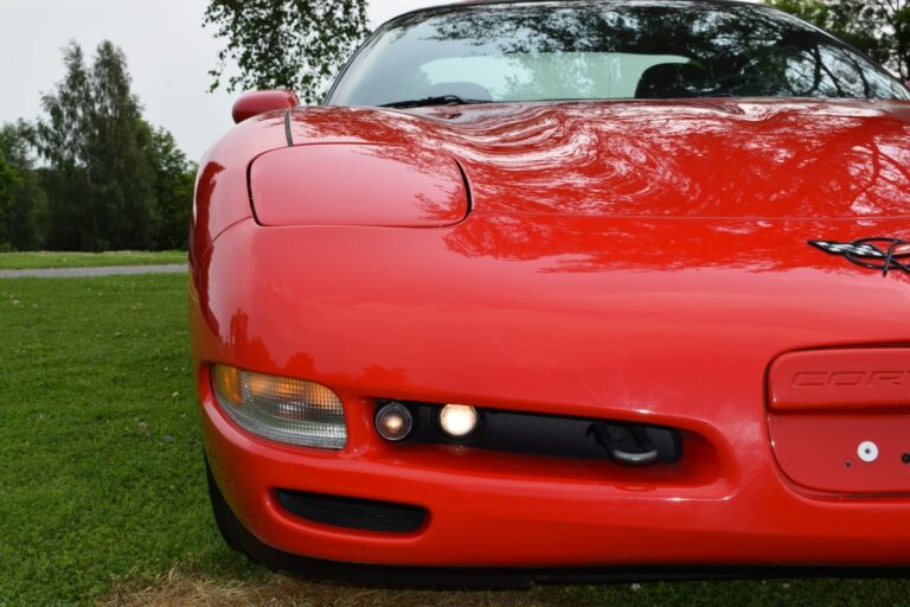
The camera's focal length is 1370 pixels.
**Which lies at the greater depth: the clear headlight lens @ column 281, row 408 or the windshield wiper?**
windshield wiper

**quick q: the car side mirror under 4.7 m from the cam? Write 1 for yes and 0 for no.**
1

**I'd like the distance from the camera to pixel column 348, row 387. In metres, please. Just the number.**
2.10

**What's the depth of pixel column 261, row 439 in this frame? In metres, please. Just the number.**
2.14

**Camera distance of pixel column 230, row 452? In metres, please. Just the number.**
2.16

**What's the z-distance of pixel column 839, row 439 from the camera? In metres, please. Just the number.**
2.05

**What's the as-the-crow-flies distance from the windshield wiper @ column 434, row 102 to the clear headlight lens @ column 281, row 408? In metres, please. Just the number.**
1.29

